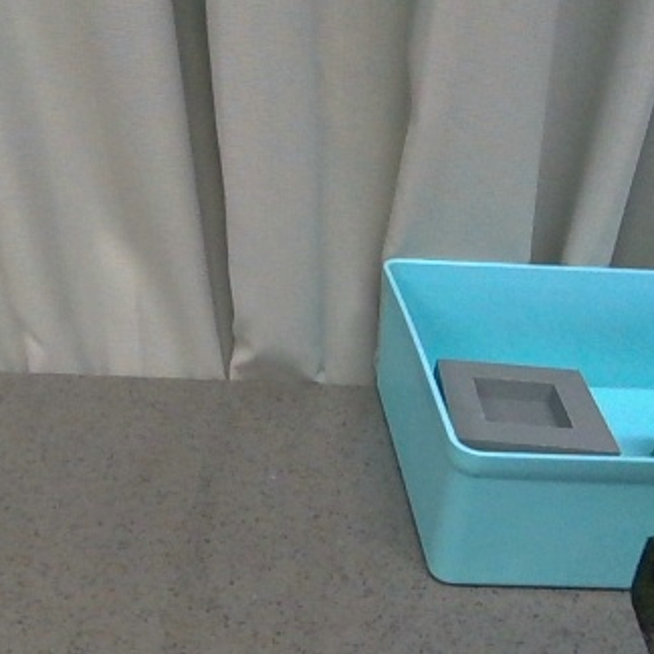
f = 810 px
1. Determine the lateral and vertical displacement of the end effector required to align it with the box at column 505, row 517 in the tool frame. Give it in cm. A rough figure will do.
right by 15 centimetres / down by 19 centimetres
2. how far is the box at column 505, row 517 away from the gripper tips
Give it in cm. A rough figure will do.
about 36 centimetres
